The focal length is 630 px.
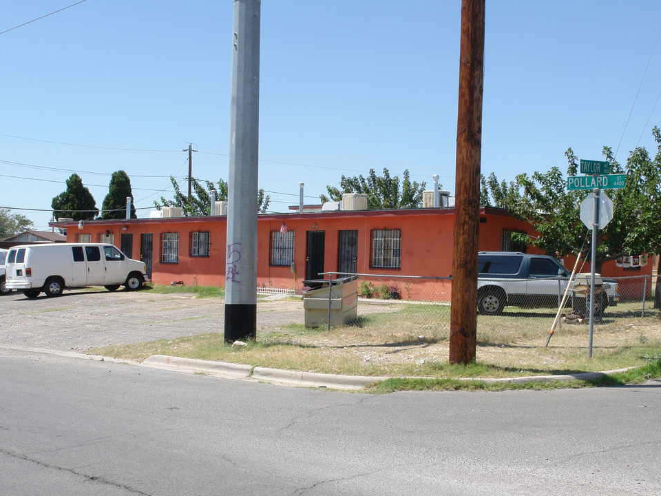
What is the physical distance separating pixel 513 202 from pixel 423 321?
23.4 feet

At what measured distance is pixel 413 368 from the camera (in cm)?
926

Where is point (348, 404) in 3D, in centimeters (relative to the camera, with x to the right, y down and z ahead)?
(22, 187, 752)

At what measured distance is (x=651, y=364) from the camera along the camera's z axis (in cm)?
933

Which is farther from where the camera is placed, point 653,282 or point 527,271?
point 653,282

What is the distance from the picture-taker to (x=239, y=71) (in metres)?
11.4

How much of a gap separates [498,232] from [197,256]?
43.2 feet

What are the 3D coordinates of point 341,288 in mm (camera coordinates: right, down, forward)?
(228, 849, 13299)

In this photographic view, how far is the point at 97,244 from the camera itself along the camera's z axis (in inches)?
972

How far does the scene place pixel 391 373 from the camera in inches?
356

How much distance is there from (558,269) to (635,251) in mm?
2646

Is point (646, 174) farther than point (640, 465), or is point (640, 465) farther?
point (646, 174)

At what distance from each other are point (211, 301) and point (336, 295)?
8405mm

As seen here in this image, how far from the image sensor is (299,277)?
2382cm

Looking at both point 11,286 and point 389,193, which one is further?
point 389,193

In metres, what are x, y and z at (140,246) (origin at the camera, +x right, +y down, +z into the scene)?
(-8.94, -0.08, 30.19)

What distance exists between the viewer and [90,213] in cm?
5803

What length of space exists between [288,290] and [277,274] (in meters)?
1.10

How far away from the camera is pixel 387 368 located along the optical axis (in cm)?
927

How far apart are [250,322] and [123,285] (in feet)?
52.9

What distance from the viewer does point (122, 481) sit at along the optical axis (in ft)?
15.9

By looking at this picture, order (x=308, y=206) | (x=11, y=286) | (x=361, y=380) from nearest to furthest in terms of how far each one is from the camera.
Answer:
(x=361, y=380) → (x=11, y=286) → (x=308, y=206)

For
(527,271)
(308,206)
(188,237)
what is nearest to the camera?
(527,271)
